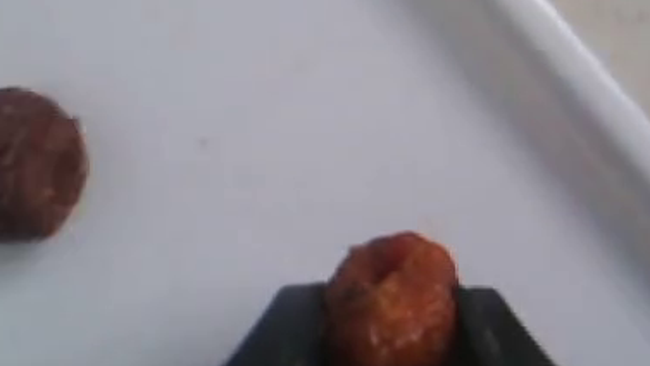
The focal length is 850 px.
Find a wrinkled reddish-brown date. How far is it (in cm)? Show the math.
Location: (392, 290)
Edge pixels: (326, 341), (452, 341)
Size in the image = 452 - 326 = 126 px
True size ≈ 1.6 cm
Distance from the camera = focal length × true size / size in the image = 850 × 1.6 / 126 = 10.8 cm
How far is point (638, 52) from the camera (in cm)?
14.4
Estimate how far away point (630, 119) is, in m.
0.142
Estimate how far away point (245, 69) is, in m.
0.151
